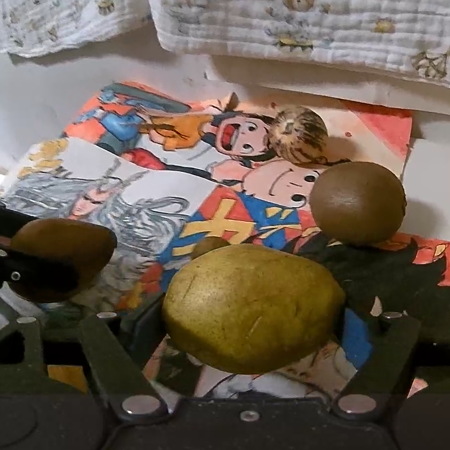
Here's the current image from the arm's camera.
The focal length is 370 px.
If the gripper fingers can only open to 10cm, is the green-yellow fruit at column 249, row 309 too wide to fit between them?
no
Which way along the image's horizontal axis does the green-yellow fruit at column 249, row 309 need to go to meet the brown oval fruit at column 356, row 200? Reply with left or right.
right
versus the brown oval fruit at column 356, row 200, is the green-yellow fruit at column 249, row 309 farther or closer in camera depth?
closer
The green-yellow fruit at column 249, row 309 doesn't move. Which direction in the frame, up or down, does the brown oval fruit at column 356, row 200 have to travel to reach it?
down
